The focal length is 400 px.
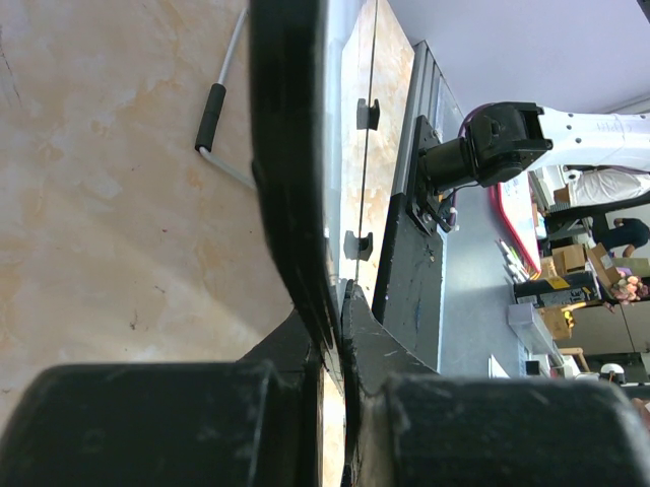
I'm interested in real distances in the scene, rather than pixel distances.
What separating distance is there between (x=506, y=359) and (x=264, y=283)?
545 millimetres

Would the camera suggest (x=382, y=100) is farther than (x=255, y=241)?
Yes

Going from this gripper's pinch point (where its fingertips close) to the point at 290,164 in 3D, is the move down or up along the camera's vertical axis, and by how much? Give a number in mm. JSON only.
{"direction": "up", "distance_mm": 29}

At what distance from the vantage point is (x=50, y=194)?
0.575 feet

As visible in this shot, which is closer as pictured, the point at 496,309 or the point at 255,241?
the point at 255,241

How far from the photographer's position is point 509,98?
77.7cm

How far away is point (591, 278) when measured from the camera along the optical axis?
66.4 cm

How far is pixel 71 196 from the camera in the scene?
7.17 inches

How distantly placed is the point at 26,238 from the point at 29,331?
3.8 centimetres

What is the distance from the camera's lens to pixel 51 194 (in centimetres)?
17.6

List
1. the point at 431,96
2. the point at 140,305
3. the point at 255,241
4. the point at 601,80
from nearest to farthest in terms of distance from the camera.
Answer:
1. the point at 140,305
2. the point at 255,241
3. the point at 431,96
4. the point at 601,80

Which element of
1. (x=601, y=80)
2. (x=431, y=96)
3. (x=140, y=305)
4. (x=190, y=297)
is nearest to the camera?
(x=140, y=305)

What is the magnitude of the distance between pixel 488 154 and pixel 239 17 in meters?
0.30

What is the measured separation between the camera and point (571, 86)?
29.05 inches

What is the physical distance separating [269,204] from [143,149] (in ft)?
0.64

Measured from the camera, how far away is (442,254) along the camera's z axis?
1.773 ft

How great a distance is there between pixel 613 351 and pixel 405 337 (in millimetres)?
2849

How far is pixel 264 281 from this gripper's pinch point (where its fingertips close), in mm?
129

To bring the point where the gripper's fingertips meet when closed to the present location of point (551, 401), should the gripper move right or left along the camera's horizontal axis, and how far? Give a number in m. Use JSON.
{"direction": "right", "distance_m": 0.017}

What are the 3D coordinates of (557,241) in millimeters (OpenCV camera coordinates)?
(1715, -17, 2978)

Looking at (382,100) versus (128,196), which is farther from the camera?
(382,100)

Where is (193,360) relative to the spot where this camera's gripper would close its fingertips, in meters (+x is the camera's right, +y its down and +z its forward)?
(-0.075, 0.044, 0.066)

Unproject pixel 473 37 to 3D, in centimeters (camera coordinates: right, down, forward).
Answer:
(25.3, -36.6, 69.3)

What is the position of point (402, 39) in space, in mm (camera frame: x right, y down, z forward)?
(115, -327, 627)

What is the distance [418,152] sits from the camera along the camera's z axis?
1.744 ft

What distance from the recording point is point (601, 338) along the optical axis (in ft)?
8.51
